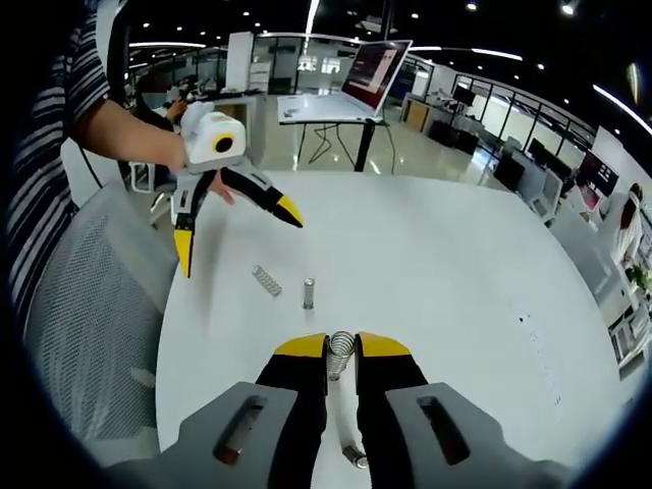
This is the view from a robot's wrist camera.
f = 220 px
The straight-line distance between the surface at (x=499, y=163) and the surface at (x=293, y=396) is 492.4 cm.
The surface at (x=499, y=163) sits 325.5 cm from the camera.
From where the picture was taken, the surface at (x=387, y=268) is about 33.6 cm away.
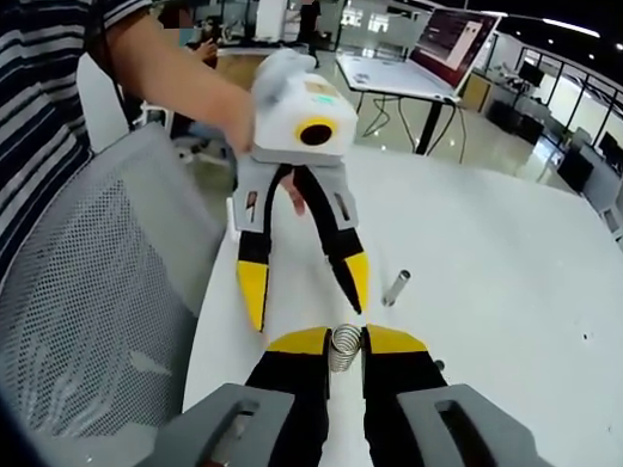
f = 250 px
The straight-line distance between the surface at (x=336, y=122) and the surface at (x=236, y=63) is 190.1 cm.
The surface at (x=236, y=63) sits 152.0 cm from the camera.
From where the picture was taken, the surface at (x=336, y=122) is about 15.5 cm away.
